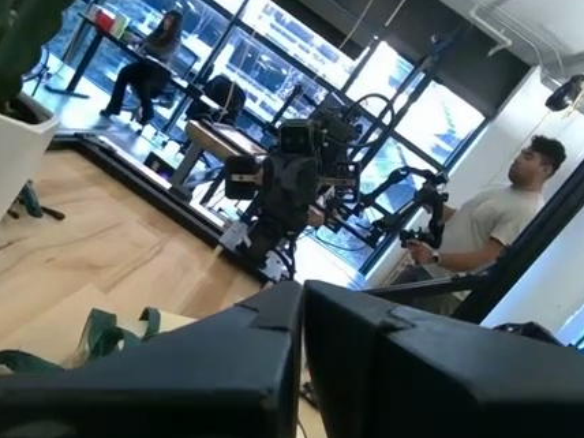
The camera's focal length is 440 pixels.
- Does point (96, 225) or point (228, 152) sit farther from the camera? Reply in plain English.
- In this photo, of point (96, 225) and point (228, 152), the more distant one is point (228, 152).
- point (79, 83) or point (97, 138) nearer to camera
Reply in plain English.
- Depth-wise, of point (79, 83) and point (97, 138), the nearer is point (97, 138).
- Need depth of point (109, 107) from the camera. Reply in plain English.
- The distance between the lens and point (109, 107) is 13.9 feet.
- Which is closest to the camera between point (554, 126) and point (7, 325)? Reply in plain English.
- Of the two, point (554, 126) and point (7, 325), the one nearest the camera is point (7, 325).
